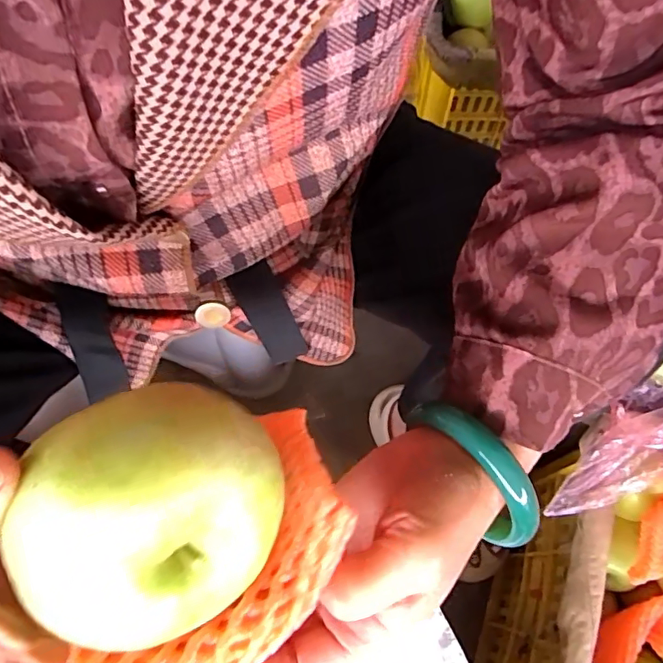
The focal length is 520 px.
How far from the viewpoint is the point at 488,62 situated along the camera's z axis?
0.652 meters

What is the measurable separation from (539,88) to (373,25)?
0.106 metres

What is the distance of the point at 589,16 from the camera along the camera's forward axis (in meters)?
0.209

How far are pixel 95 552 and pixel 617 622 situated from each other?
468 millimetres

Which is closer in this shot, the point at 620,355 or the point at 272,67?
the point at 272,67

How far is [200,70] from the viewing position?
0.563ft

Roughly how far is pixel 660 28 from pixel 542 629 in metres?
0.485

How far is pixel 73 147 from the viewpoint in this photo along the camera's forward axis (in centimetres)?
18.6

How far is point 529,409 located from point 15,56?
0.221m

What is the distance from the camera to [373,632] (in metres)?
0.194

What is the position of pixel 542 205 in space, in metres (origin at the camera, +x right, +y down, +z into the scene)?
(0.101, -0.060, 0.244)

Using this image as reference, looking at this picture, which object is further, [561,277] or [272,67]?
[561,277]

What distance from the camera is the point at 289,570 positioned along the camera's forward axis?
0.542 feet

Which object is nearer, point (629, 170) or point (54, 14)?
point (54, 14)

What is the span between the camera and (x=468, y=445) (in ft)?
0.706

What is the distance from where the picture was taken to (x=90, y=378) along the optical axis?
0.409 meters

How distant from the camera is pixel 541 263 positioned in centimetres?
22.9

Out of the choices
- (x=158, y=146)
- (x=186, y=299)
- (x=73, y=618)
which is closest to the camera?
(x=73, y=618)

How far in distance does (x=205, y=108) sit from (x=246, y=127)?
0.84 inches

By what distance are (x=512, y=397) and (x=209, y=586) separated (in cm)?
14.1

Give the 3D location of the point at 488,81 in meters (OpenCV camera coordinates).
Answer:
(0.204, -0.318, 0.674)

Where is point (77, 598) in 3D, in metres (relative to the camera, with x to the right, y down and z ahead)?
(-0.069, 0.074, 0.143)

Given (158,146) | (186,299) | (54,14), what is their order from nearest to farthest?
(54,14) < (158,146) < (186,299)
